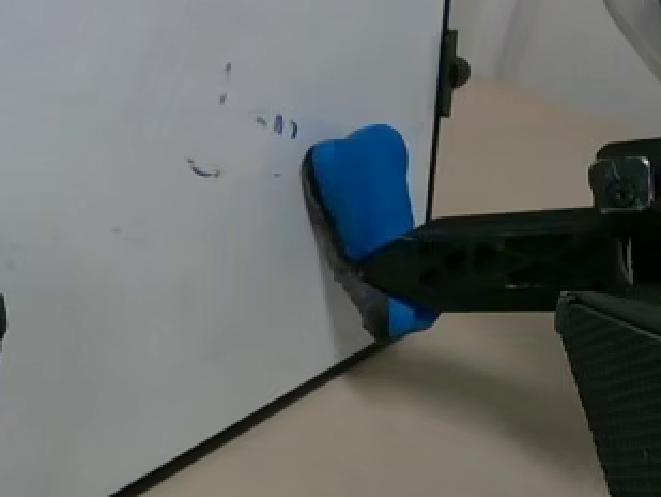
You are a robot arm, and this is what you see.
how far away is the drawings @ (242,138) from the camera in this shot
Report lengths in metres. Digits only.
0.237

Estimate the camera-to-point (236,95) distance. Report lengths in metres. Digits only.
0.231

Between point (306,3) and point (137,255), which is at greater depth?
point (306,3)

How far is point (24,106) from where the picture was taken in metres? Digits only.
0.173

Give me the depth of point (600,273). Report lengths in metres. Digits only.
0.225

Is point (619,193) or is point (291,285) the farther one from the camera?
point (291,285)

